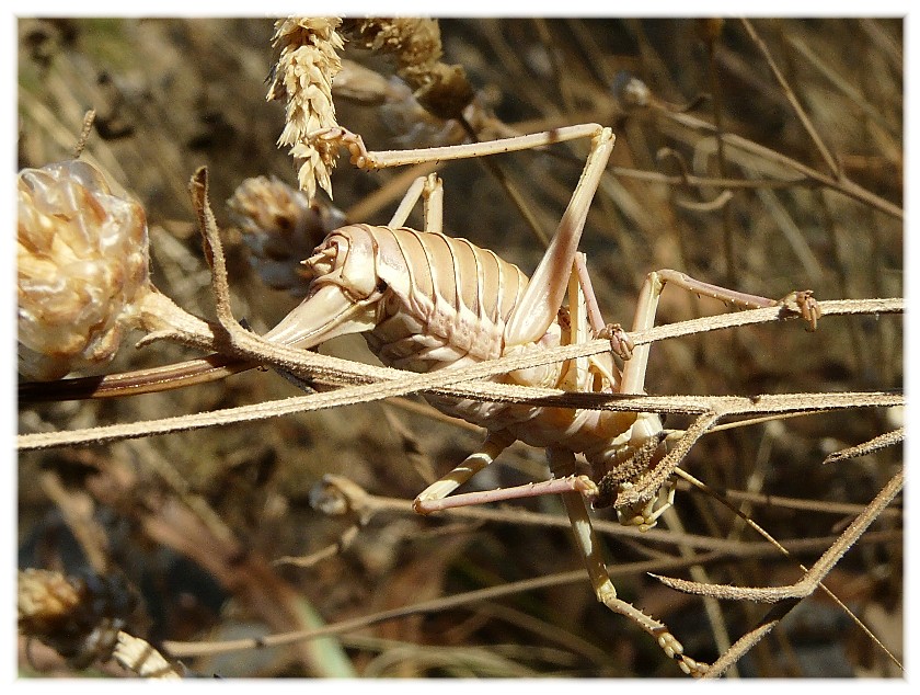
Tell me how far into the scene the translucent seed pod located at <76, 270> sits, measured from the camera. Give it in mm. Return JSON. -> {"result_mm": 107}
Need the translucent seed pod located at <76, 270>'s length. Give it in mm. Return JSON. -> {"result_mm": 18}
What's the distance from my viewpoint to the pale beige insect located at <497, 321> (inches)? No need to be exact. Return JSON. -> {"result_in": 5}
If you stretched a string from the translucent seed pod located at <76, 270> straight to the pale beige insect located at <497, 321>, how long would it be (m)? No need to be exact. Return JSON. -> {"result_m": 0.05}
